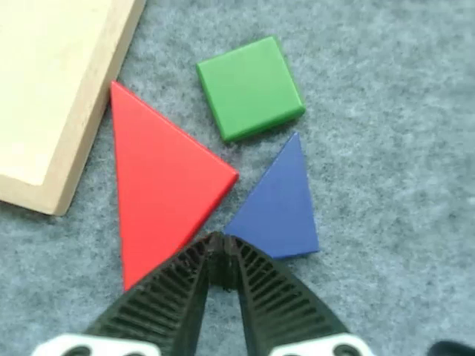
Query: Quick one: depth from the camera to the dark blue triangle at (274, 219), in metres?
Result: The camera is 0.125 m from the dark blue triangle at (274, 219).
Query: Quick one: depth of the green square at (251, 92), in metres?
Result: The camera is 0.133 m from the green square at (251, 92).
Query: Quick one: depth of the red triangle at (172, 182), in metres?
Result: The camera is 0.130 m from the red triangle at (172, 182).
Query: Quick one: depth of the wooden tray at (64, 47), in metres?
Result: The camera is 0.148 m from the wooden tray at (64, 47).
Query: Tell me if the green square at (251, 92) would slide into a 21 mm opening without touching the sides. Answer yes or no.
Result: No.
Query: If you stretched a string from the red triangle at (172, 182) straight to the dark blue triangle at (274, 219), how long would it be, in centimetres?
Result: Around 4.2 cm.
